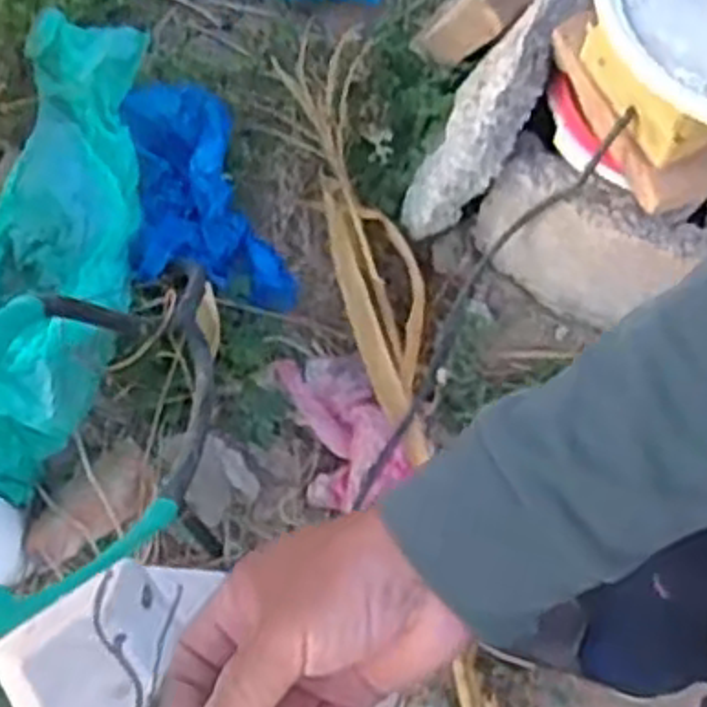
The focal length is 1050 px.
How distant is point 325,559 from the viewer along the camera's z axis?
39.9cm

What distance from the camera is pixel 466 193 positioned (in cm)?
118.9

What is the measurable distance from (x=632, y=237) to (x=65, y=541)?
0.685m

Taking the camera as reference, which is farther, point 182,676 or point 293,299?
point 293,299

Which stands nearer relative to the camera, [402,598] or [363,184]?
[402,598]

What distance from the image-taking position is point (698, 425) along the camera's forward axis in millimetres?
398

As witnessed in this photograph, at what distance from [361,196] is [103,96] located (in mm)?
327

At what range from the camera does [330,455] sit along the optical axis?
4.063 feet

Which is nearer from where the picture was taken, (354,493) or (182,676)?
(182,676)

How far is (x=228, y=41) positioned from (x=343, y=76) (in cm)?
16.9

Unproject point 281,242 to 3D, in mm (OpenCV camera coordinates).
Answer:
(-90, -138, 1298)

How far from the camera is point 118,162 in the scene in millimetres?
1221

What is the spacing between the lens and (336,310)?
1.285 metres

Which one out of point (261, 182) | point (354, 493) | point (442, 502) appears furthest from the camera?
point (261, 182)

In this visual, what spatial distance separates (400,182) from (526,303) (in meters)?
0.210

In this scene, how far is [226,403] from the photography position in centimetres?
122.1

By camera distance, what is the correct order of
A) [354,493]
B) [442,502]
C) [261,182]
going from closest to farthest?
1. [442,502]
2. [354,493]
3. [261,182]

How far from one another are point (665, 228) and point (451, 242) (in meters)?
0.253

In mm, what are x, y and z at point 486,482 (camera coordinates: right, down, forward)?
(49, 48, 394)

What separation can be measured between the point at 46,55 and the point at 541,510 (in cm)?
98.6

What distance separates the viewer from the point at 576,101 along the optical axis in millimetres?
1081

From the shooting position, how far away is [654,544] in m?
0.400

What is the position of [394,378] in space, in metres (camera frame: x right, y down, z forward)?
(0.048, 0.029, 1.244)
